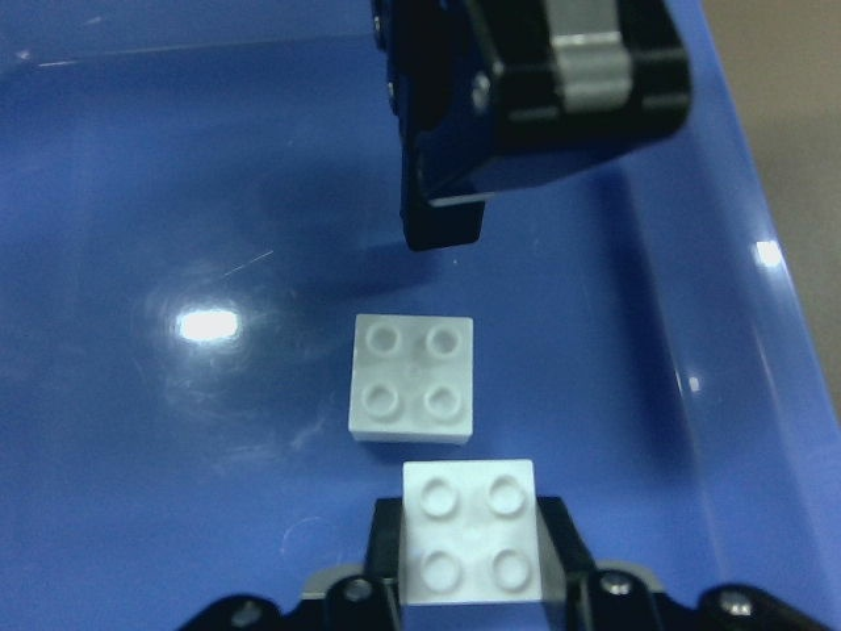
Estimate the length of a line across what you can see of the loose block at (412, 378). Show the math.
True size ≈ 3.2 cm
Edges: (351, 377), (471, 380)
Size in pixels = √((471 - 351)² + (380 - 377)²) = 120 px
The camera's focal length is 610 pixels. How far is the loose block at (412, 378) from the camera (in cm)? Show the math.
Depth = focal length · true size / size in pixels = 610 · 3.2 / 120 = 16.3 cm
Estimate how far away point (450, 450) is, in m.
0.175
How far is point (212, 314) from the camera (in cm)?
18.8
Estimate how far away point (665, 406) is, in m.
0.178
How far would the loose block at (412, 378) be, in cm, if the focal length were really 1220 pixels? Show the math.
Depth = focal length · true size / size in pixels = 1220 · 3.2 / 120 = 32.5 cm
